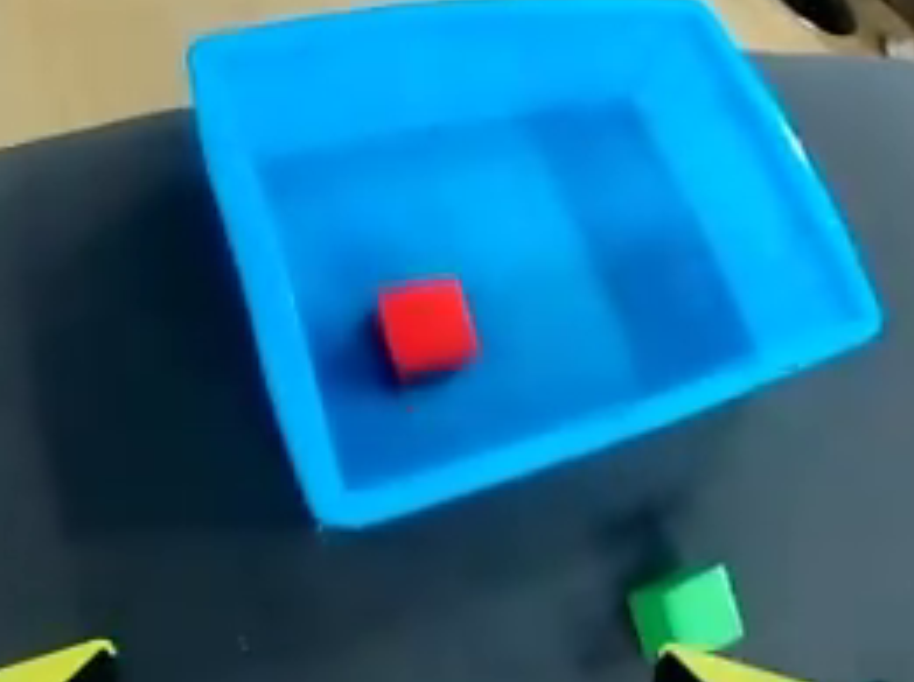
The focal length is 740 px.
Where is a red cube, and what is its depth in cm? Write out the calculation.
Position in the image: (425, 316)
Endpoints: (414, 280), (437, 372)
Size in pixels = √((437 − 414)² + (372 − 280)²) = 95 px
Real size ≈ 3.2 cm
Distance from the camera = focal length × real size ÷ size in pixels = 740 × 3.2 ÷ 95 = 24.9 cm
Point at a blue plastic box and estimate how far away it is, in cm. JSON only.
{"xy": [579, 159], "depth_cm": 31.7}
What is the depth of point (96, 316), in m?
0.267
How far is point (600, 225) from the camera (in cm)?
30.9
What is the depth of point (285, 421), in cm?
19.3
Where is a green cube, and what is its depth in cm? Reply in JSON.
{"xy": [688, 606], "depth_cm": 23.8}
